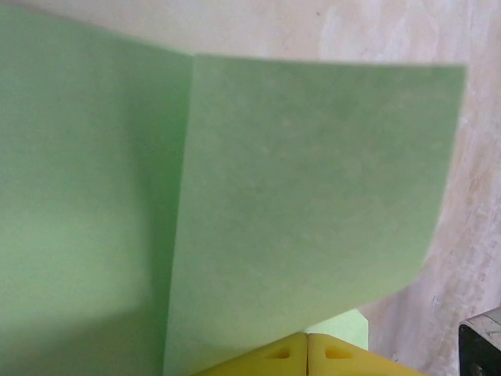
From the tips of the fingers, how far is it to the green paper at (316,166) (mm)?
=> About 50 mm
